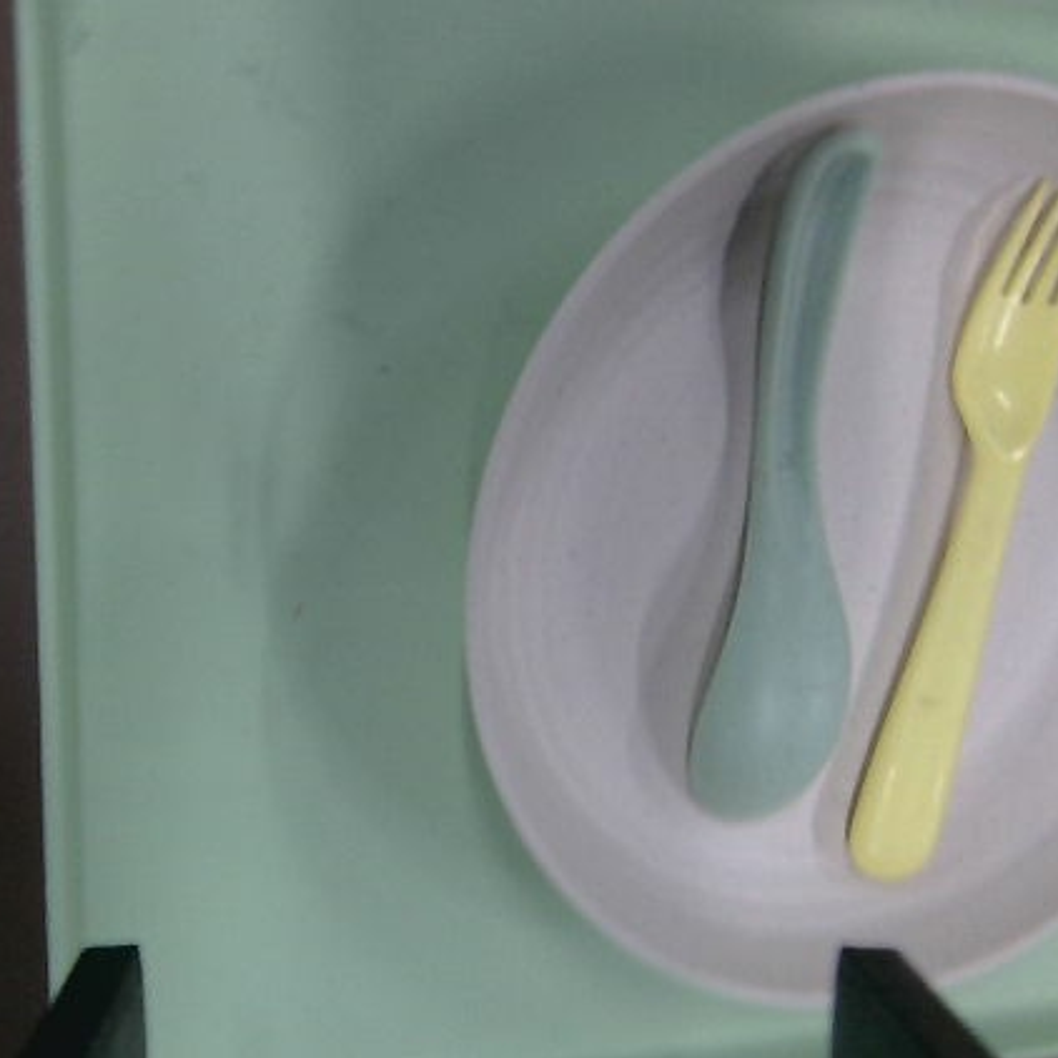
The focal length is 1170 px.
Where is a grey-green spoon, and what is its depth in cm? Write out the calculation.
Pixel: (770, 713)
Edges: (754, 815), (862, 134)
Span in pixels = sqrt((862 - 754)**2 + (815 - 134)**2) = 690 px
Actual span ~ 14.6 cm
Depth = focal length * actual span / span in pixels = 1170 * 14.6 / 690 = 24.8 cm
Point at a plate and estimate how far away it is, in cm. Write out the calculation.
Pixel: (607, 515)
Edges: (816, 99), (816, 1001)
Span in pixels = 1001 - 99 = 902 px
Actual span ~ 19.7 cm
Depth = focal length * actual span / span in pixels = 1170 * 19.7 / 902 = 25.6 cm
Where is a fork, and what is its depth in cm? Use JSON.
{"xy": [1026, 302], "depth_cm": 25.0}
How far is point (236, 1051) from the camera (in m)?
0.244
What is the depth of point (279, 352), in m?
0.216
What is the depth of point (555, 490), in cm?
23.5
